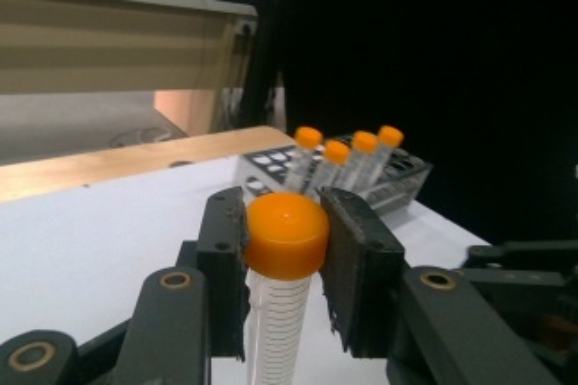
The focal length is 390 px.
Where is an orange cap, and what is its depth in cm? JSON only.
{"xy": [274, 246], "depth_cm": 9.3}
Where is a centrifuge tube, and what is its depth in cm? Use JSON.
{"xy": [308, 138], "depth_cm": 33.4}
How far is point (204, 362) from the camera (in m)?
0.055
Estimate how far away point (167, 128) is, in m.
2.180
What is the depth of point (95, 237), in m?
0.361
